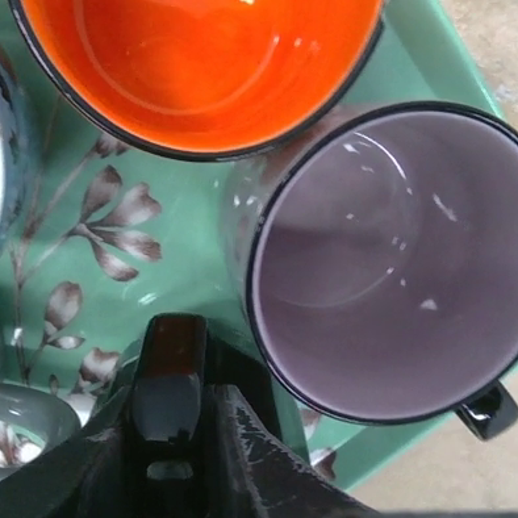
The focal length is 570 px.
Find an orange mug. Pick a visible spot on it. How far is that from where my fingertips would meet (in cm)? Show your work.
Where the fingertips would meet: pixel (181, 398), depth ≈ 14.8 cm
Orange mug: pixel (204, 66), depth ≈ 20.0 cm
Ahead = object depth - fingertip depth = 20.0 - 14.8 = 5.2 cm
Right of the fingertips ≈ 0.5 cm
Down from the fingertips ≈ -10.9 cm
Distance = √(ahead² + right² + down²) = √(5.2² + 0.5² + (-10.9)²) = 12.1 cm
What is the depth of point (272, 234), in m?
0.223
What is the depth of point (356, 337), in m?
0.205
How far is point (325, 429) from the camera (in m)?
0.265
